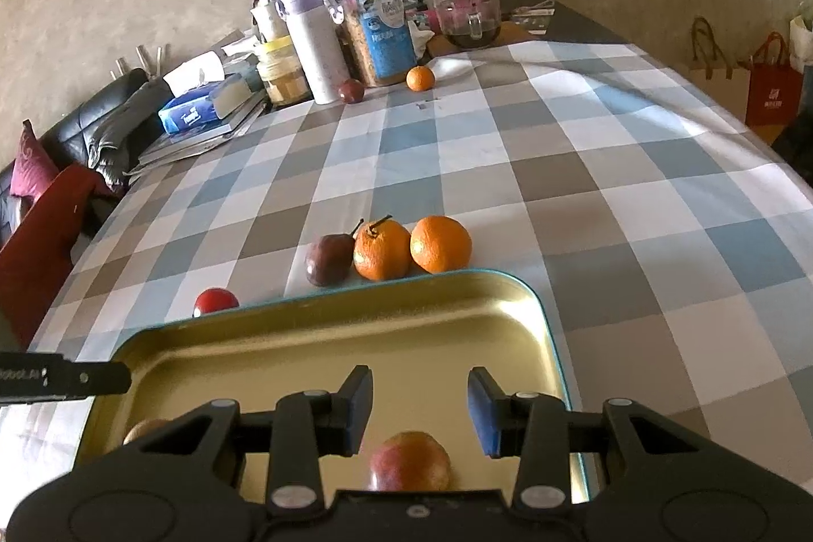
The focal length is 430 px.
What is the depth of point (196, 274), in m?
0.36
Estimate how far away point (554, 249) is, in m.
0.28
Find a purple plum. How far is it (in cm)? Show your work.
Position in the image: (328, 257)
Opposite edges: (311, 245), (352, 256)
Apparent size = sqrt((352 - 311)**2 + (256 - 245)**2) = 42 px
Actual size ~ 3.0 cm
Distance from the camera = focal length * actual size / apparent size = 430 * 3.0 / 42 = 30.7 cm
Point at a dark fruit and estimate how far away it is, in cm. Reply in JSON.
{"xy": [351, 91], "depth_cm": 54.1}
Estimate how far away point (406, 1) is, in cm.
73.9
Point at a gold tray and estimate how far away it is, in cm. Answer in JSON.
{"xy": [308, 354], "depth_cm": 25.8}
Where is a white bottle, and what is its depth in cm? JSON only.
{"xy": [316, 44], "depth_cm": 52.8}
